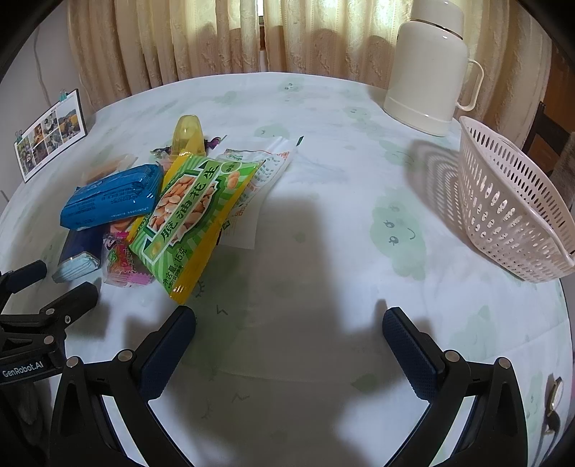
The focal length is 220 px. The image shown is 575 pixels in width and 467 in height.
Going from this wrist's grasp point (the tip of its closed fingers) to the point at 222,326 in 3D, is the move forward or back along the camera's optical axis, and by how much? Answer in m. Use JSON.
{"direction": "back", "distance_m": 0.021}

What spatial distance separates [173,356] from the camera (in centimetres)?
7.9

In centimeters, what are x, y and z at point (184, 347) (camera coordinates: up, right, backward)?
(-5.1, -5.0, -9.1)

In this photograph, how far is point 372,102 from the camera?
320 mm

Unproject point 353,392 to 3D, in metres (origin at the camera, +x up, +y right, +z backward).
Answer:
(-0.073, 0.032, -0.087)

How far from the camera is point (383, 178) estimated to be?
7.14 inches

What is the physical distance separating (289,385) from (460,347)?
0.11m

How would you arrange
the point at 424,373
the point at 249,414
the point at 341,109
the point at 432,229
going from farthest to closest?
the point at 341,109
the point at 432,229
the point at 249,414
the point at 424,373

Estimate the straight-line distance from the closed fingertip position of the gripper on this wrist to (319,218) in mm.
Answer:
62

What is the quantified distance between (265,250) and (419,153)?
0.723ft

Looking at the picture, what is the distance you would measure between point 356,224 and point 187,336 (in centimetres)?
12.6

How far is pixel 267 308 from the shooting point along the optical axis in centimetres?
11.5

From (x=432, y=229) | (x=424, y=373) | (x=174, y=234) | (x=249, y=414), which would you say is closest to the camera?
(x=424, y=373)

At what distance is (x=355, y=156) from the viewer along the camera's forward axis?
0.20 m

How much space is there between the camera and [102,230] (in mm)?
131

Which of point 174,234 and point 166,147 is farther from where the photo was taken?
point 166,147

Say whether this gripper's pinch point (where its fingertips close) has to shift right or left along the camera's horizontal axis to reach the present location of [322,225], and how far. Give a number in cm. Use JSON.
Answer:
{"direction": "right", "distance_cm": 2.2}

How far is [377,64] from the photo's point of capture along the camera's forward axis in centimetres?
60.6

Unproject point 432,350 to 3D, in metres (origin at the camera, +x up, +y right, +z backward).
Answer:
(-0.041, 0.055, -0.064)

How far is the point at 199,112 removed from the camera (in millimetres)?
283

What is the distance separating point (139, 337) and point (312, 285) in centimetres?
10.8

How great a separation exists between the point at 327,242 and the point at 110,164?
258mm

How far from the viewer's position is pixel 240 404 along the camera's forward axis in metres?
0.08

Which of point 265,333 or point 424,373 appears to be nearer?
point 424,373

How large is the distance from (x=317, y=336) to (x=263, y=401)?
43 mm

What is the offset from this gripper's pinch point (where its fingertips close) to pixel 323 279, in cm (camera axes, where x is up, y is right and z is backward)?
(1.6, 1.9, 0.5)
